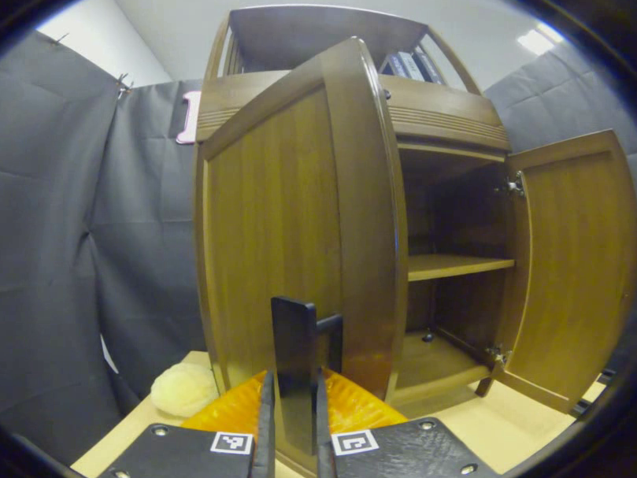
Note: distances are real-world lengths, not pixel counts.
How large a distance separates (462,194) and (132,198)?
1141mm

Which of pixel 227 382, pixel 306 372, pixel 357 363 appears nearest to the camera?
pixel 306 372

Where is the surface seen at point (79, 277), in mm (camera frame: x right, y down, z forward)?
(-838, 154, 584)

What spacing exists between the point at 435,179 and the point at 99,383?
1356 mm

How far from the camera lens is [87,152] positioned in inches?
25.68

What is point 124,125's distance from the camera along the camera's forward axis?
81.4cm

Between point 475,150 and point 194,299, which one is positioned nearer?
point 475,150

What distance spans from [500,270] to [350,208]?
1.638 feet

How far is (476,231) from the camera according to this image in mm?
522

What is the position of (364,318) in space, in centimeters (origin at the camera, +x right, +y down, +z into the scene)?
(2.7, 5.2, 13.8)

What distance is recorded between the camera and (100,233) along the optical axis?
2.341 feet

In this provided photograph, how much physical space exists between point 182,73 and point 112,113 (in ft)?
6.249

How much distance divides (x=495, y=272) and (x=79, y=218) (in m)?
1.310

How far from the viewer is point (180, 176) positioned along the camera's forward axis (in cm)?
90.7

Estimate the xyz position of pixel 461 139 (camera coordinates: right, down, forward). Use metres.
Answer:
(0.266, -0.202, 0.373)

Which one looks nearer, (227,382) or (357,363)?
(357,363)

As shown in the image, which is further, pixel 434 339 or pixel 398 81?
pixel 434 339

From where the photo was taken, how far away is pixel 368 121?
0.131 meters

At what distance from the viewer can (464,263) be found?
16.79 inches

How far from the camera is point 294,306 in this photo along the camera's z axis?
0.119 m

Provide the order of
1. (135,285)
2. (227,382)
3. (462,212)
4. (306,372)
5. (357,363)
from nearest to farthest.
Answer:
(306,372)
(357,363)
(227,382)
(462,212)
(135,285)

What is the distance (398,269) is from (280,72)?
0.436 m

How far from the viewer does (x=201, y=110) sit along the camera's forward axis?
331 millimetres
